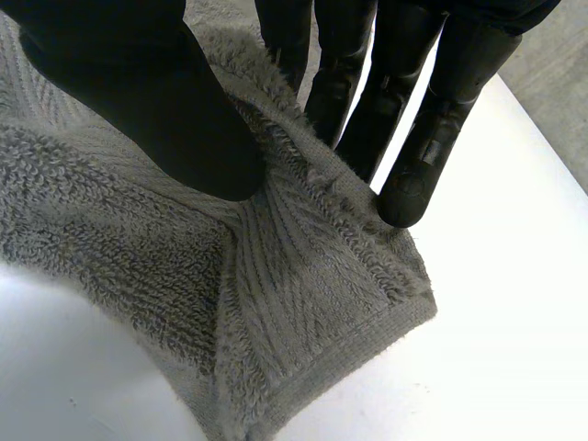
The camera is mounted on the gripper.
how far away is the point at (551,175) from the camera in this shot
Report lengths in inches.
~22.1 inches.
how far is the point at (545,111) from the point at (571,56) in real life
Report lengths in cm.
~8.6 centimeters.
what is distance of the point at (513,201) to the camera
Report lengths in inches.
~19.6 inches.
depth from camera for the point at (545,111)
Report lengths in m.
~0.606 meters.
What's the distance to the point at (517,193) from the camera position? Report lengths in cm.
~50.9 centimeters.
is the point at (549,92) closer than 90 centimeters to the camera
Yes.
